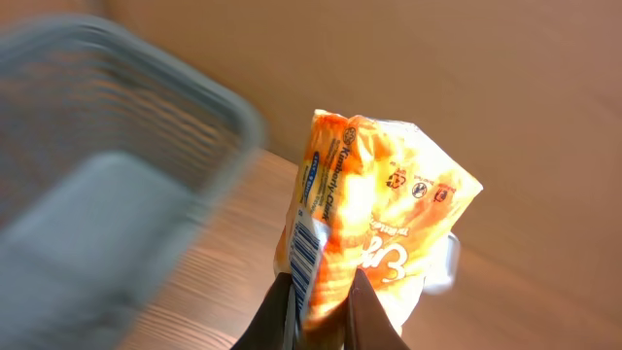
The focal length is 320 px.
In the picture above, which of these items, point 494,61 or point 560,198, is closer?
point 494,61

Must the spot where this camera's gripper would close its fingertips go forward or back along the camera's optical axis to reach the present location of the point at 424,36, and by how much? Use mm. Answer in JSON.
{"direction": "forward", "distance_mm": 340}

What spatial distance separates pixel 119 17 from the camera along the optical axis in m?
0.568

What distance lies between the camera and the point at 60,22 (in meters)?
0.365

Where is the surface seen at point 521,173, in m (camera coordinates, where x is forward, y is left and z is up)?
(0.570, -0.380, 0.005)

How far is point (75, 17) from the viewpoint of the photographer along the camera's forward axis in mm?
382

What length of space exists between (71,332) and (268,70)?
494 millimetres

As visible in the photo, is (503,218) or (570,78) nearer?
(570,78)

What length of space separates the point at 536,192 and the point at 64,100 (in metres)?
0.798

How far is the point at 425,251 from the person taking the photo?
93 millimetres

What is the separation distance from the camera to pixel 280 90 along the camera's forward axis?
58.8 centimetres

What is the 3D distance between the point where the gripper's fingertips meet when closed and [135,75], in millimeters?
413

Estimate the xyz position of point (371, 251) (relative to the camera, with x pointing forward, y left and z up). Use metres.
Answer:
(0.091, -0.017, -0.022)

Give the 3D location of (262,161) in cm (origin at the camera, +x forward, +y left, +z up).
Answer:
(71.1, 11.1, 3.2)

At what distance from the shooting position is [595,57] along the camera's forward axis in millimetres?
393

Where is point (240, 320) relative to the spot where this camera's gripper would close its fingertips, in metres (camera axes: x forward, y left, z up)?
(0.439, 0.121, -0.212)

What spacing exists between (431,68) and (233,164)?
0.324 m

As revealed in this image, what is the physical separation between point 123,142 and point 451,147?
0.563 metres

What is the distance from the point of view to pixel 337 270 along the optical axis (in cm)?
7.1

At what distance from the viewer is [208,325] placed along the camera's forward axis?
20.22 inches

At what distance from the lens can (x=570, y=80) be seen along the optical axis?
421mm

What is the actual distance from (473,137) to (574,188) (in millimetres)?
213

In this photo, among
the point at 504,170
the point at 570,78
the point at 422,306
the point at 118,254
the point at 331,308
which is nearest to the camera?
the point at 331,308

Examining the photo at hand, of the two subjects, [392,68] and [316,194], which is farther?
[392,68]

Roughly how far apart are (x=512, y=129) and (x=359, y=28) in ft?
0.970

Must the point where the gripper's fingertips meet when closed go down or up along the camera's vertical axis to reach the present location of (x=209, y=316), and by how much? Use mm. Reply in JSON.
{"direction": "down", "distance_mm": 199}

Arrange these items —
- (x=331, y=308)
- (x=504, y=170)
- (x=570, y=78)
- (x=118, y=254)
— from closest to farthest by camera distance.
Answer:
(x=331, y=308) → (x=570, y=78) → (x=118, y=254) → (x=504, y=170)
